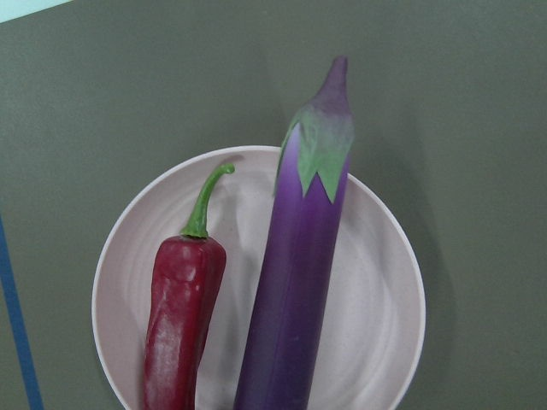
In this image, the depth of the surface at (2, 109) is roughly 276 mm.
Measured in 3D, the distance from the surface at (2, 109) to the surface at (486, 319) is 352 mm.
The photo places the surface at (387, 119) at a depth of 250 mm.
